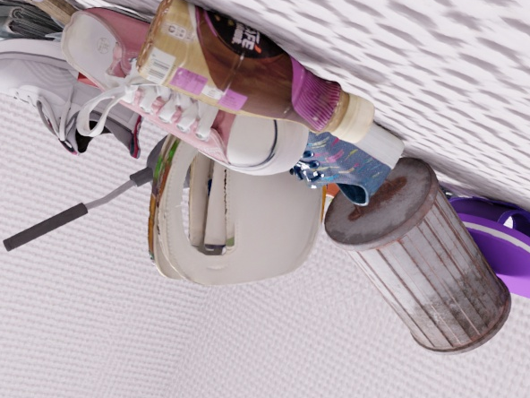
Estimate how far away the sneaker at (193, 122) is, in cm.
65.1
